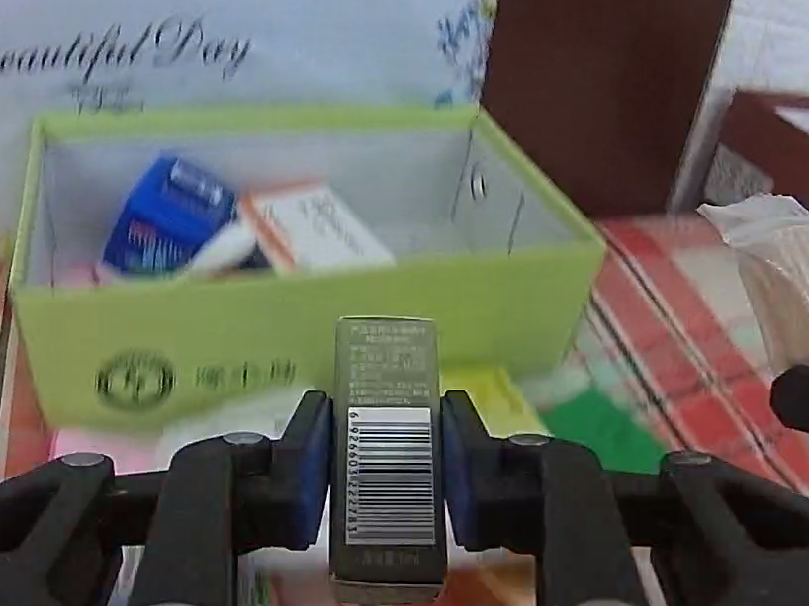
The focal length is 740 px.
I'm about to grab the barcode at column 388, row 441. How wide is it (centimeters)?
1.6 cm.

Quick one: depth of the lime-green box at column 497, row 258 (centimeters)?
33.2 cm.

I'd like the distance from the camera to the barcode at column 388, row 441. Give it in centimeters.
13.3 cm.

